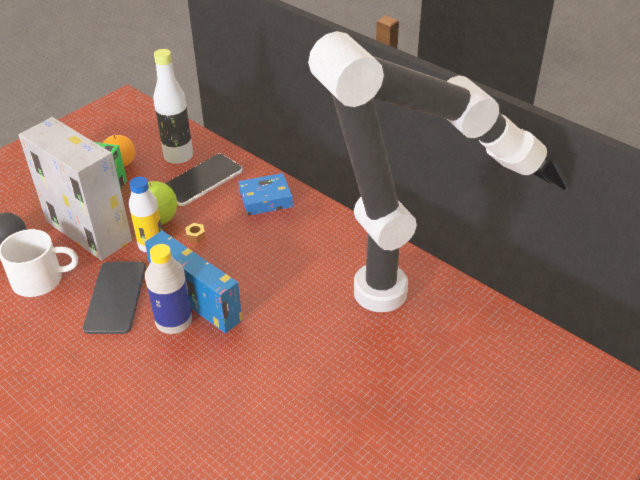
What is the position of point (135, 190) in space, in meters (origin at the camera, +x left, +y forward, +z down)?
(0.307, 1.324, -0.082)

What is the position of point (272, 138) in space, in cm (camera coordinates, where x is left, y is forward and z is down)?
(11.4, 191.3, -24.4)

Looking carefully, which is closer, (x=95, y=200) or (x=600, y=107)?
(x=95, y=200)

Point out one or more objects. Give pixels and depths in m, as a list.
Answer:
- nut (195, 233): 1.419 m

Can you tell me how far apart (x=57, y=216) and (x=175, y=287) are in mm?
347

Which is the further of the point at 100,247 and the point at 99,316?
the point at 100,247

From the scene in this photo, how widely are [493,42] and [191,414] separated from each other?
68.72 inches

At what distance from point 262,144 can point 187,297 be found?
77.9cm

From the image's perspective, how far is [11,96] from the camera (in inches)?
137.62

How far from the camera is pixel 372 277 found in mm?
1274

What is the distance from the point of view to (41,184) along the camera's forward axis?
4.561 ft

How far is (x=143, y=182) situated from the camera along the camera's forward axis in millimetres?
1330

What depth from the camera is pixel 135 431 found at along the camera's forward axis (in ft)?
3.724

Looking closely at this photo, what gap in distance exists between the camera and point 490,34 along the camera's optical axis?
2.444 metres

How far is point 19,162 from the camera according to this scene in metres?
1.607

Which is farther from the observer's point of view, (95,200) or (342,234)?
(342,234)

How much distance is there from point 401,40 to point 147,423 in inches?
118.84

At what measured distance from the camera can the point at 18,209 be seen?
149.8 cm
